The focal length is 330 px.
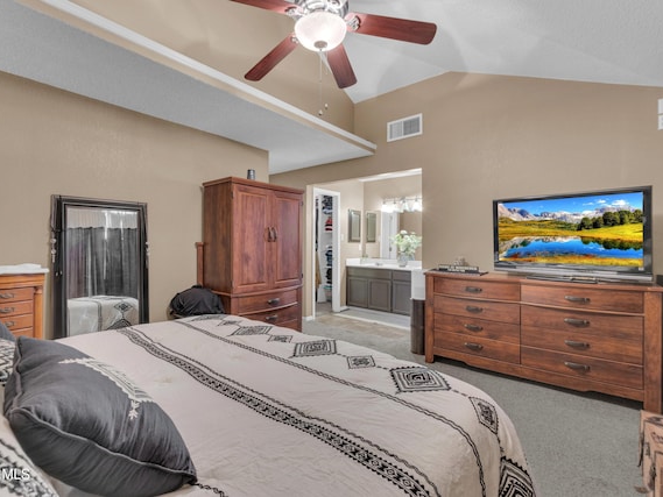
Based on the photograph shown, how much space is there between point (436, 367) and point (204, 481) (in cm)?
295

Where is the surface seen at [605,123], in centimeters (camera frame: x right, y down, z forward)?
(240, -109, 299)

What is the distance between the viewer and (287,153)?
4.36 metres

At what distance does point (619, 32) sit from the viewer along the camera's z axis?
7.53ft

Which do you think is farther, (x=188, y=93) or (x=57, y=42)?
(x=188, y=93)

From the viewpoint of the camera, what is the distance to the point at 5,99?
2.25 meters

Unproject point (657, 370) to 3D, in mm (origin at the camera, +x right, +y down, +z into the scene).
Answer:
(2279, 857, 2394)

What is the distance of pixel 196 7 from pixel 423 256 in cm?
332

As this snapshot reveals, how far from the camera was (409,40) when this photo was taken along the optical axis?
2.00m

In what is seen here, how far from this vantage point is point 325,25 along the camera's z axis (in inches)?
67.3

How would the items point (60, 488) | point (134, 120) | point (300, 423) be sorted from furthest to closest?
point (134, 120) → point (300, 423) → point (60, 488)

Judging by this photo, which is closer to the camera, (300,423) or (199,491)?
(199,491)

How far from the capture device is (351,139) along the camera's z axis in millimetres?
4017

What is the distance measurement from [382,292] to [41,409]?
5.38m

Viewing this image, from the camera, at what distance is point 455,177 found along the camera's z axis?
3.82 metres

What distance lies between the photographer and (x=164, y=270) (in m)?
3.16

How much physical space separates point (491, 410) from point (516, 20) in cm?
275

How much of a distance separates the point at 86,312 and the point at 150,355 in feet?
5.16

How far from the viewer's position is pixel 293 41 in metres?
2.01

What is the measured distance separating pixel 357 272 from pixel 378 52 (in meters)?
3.52

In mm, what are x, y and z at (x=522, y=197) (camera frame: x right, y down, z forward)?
(1817, -488, 3222)

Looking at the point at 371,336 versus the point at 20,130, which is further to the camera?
the point at 371,336

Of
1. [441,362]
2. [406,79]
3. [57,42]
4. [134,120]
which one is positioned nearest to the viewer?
[57,42]
